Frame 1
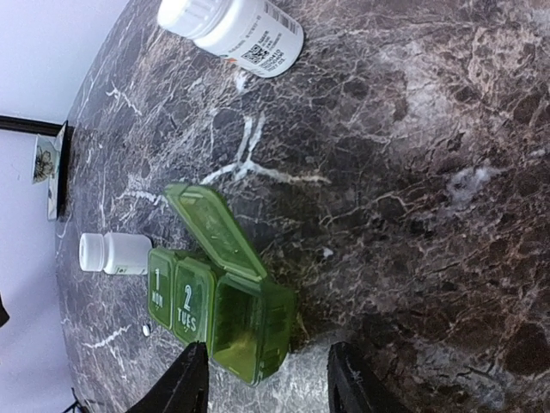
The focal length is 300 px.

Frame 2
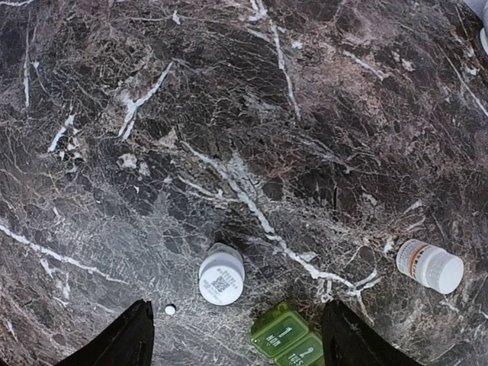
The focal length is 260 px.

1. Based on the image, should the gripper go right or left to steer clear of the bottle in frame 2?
Left.
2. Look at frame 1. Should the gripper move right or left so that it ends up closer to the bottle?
Left.
